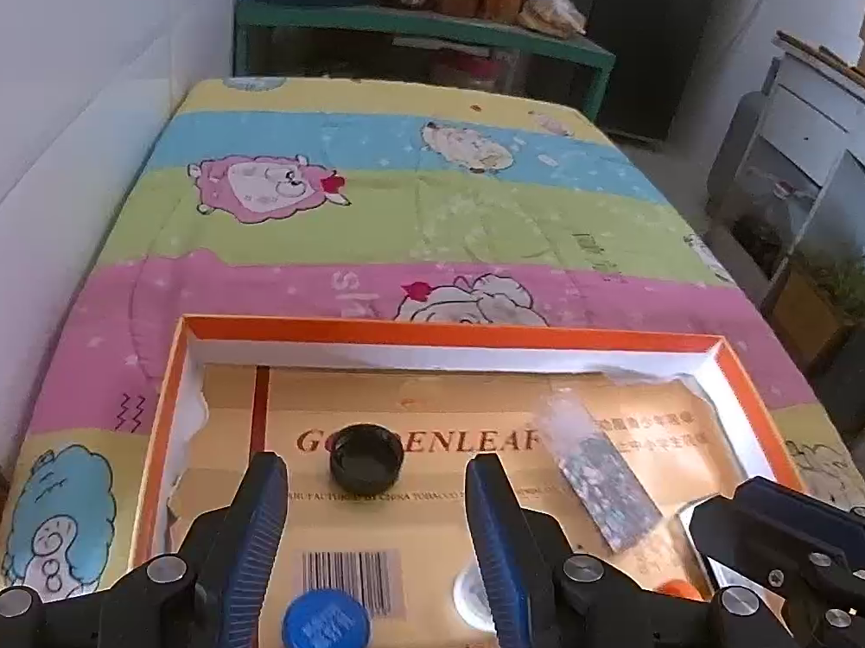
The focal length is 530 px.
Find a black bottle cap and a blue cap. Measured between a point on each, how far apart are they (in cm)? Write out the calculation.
Black bottle cap: at (368, 455), depth ≈ 21.5 cm
Blue cap: at (325, 631), depth ≈ 15.3 cm
Gap across the image ≈ 4.8 cm
Depth gap = 21.5 − 15.3 = 6.2 cm
Straight-line distance = √(gap across the image² + depth gap²) = √(4.8² + 6.2²) = 7.8 cm
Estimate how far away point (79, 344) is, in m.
0.252
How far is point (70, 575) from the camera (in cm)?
16.6
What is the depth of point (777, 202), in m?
1.235
